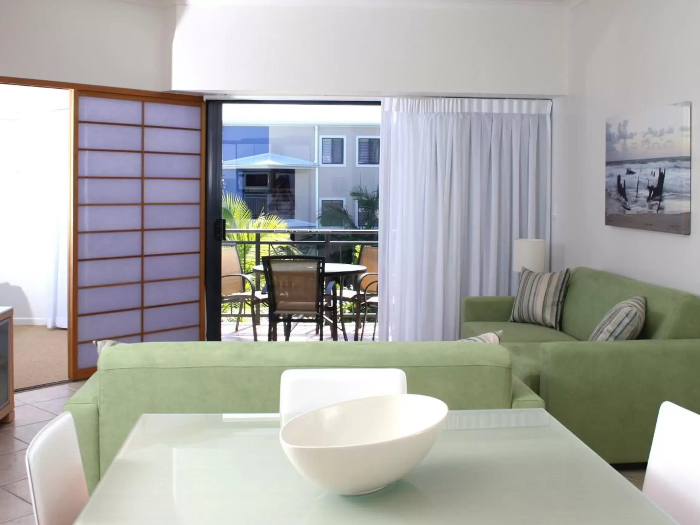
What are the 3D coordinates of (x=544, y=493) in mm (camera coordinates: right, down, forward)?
(384, 456, 1538)

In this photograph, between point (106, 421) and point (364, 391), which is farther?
point (106, 421)

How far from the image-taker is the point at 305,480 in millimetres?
1605

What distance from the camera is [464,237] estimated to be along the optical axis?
20.3 feet

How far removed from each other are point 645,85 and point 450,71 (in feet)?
5.49

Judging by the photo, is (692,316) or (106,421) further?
(692,316)

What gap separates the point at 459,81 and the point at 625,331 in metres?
2.66

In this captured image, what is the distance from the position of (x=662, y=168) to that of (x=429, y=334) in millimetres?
2539

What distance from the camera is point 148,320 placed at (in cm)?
597

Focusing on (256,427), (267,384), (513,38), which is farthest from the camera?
(513,38)

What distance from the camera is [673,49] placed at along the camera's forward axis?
4094 mm

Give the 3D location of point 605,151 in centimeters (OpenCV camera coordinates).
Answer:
(164, -71, 498)

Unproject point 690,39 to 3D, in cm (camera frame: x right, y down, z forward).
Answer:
(172, -113, 392)

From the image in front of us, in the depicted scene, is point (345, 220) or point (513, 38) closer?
point (513, 38)

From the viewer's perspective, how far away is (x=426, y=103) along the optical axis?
605 cm

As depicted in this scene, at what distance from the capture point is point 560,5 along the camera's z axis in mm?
5687

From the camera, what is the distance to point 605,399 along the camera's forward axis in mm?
3518

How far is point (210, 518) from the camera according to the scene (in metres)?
1.43

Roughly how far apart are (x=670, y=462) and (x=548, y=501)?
1.66 ft

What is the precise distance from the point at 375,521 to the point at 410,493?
0.14 m

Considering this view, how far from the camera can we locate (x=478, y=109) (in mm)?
6070

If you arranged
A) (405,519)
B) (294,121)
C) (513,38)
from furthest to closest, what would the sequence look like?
(294,121) → (513,38) → (405,519)

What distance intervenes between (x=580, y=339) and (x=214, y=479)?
346cm
